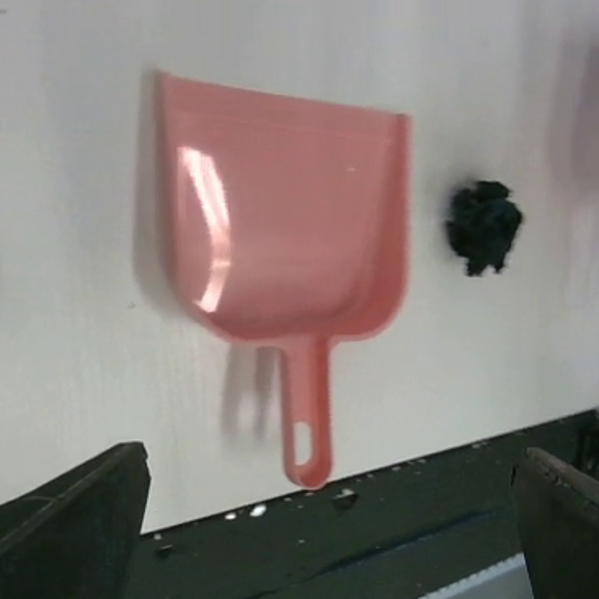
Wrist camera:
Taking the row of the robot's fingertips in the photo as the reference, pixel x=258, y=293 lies above it.
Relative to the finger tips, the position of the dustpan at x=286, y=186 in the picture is higher.
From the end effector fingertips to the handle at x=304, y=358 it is 19.4 cm.
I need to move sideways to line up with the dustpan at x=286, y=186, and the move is 2.2 cm to the left.
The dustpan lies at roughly 34.0 cm from the camera.
